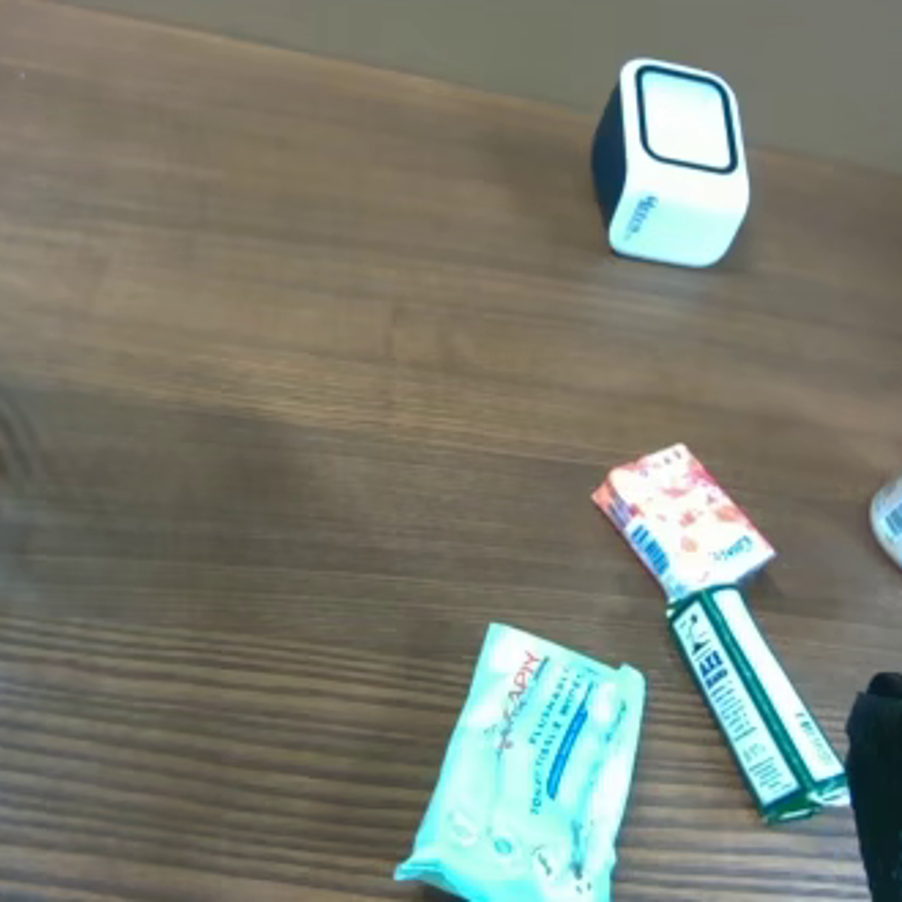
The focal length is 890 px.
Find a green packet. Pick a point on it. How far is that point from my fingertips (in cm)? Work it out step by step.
Where the fingertips would meet: at (392, 726), depth ~ 9.5 cm
Green packet: at (788, 761), depth ~ 35.6 cm
Ahead = object depth - fingertip depth = 35.6 - 9.5 = 26.1 cm
Right of the fingertips ~ 15.7 cm
Down from the fingertips ~ 10.7 cm
Total distance = sqrt(ahead**2 + right**2 + down**2) = sqrt(26.1**2 + 15.7**2 + 10.7**2) = 32.3 cm
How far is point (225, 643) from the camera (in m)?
0.366
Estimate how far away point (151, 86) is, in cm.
62.1
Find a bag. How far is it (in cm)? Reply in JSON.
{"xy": [515, 843], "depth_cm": 30.7}
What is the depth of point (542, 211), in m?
0.624
